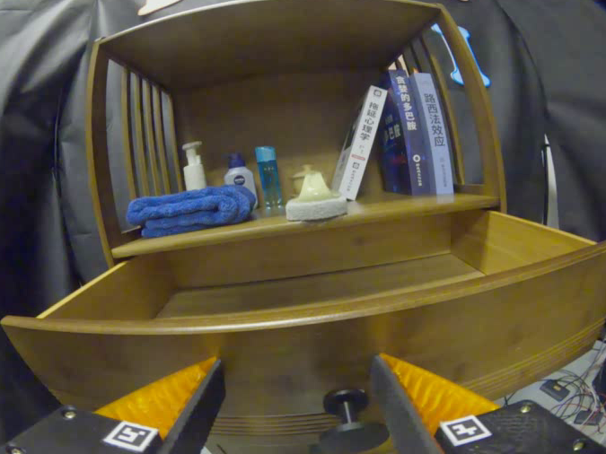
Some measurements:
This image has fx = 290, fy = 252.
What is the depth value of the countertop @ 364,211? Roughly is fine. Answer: 0.36 m
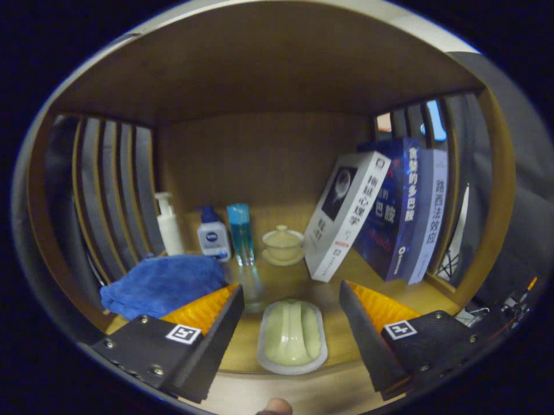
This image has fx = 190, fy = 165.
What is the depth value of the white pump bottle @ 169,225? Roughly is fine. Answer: 0.34 m
